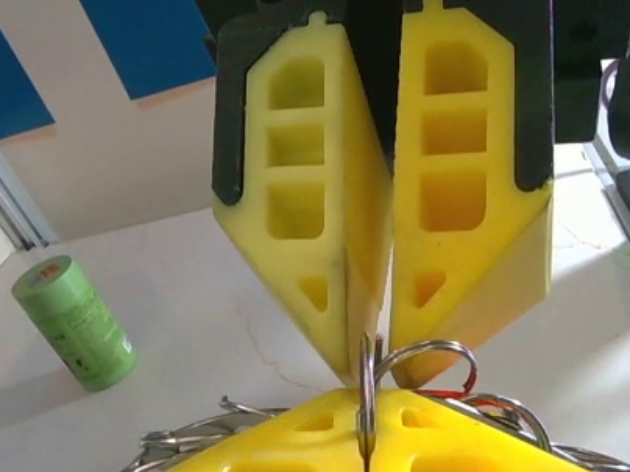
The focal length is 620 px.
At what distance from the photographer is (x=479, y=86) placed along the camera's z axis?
106 millimetres

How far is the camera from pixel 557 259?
1.505 feet

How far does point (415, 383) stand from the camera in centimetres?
10.1

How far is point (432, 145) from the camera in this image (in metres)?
0.105

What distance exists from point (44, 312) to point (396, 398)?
44.7 cm

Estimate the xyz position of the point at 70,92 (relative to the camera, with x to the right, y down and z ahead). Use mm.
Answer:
(-303, -179, 773)

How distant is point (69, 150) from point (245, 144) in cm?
77.7

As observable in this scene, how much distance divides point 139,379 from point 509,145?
0.476 meters

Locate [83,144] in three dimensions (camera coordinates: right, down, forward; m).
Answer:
(-0.300, -0.121, 0.812)

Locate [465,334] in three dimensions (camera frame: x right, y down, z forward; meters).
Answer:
(0.025, 0.016, 0.101)

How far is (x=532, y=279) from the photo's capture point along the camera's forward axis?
4.03 inches

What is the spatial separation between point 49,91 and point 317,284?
772mm

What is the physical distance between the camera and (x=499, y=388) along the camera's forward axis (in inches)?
15.12

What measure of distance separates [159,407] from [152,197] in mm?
418

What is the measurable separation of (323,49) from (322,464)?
0.240ft

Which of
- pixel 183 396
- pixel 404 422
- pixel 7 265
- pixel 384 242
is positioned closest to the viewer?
pixel 404 422

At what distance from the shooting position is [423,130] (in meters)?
0.102

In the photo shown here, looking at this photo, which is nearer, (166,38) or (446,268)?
(446,268)

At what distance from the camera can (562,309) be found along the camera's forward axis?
41.7cm

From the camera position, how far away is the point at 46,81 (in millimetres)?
770

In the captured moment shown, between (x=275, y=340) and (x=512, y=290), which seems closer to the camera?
(x=512, y=290)

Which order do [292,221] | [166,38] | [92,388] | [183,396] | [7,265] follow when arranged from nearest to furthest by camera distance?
1. [292,221]
2. [183,396]
3. [92,388]
4. [166,38]
5. [7,265]

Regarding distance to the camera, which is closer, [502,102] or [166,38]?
[502,102]
